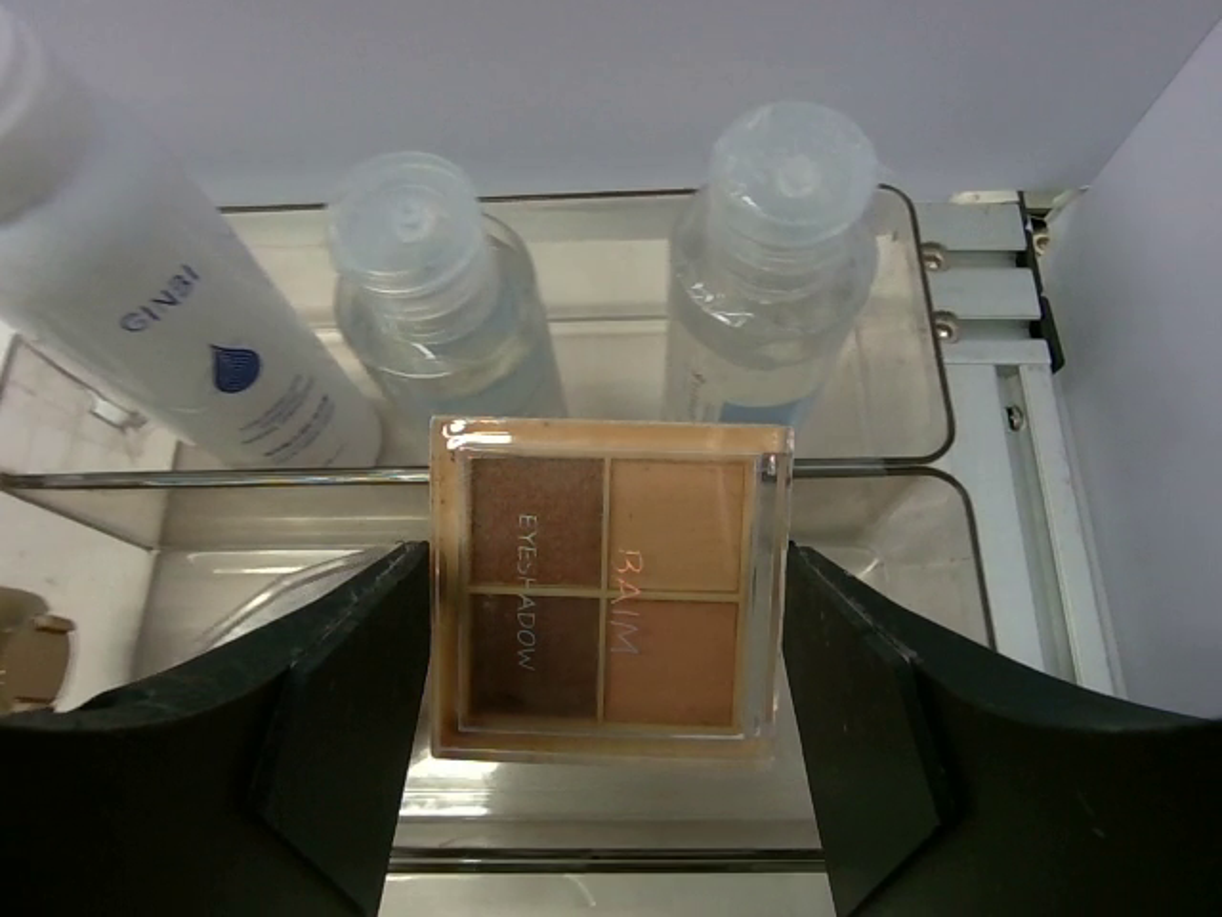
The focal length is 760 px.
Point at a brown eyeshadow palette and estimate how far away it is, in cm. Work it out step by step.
Pixel: (608, 554)
Edges: (435, 588), (779, 594)
Size in the image = √((779 − 435)² + (594 − 588)²) = 344 px
Actual size ≈ 6.4 cm
Depth = focal length × actual size / size in the image = 760 × 6.4 / 344 = 14.1 cm
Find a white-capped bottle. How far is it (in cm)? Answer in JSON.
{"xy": [128, 277], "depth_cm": 13.0}
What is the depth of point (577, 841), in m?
0.195
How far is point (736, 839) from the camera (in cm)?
19.5
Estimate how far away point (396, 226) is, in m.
0.130
